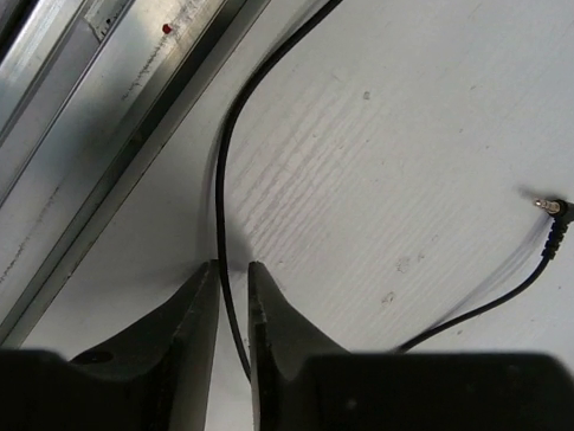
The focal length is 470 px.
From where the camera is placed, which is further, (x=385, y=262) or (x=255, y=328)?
(x=385, y=262)

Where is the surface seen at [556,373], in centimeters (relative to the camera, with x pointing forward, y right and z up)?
(3.7, 2.1, -1.2)

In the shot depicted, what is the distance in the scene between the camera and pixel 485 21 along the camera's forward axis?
141 mm

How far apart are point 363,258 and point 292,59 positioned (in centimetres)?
7.4

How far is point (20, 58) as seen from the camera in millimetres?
103

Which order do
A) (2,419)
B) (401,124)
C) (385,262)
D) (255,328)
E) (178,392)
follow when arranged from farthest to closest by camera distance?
(385,262) → (401,124) → (255,328) → (178,392) → (2,419)

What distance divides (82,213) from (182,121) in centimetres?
3.8

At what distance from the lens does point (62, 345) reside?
140 millimetres

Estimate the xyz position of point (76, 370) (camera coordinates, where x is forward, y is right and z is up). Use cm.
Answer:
(3.3, -1.6, -1.2)

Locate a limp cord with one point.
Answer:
[218, 201]

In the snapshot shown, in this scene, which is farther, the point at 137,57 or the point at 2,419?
the point at 137,57

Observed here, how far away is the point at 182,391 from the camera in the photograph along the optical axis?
6.6cm

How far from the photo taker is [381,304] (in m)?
0.179

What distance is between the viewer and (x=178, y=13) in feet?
0.367

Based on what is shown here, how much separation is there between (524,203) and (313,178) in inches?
3.53

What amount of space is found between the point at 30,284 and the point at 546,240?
19.1cm

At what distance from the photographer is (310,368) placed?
0.040 metres

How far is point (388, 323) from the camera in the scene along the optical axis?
18.5cm
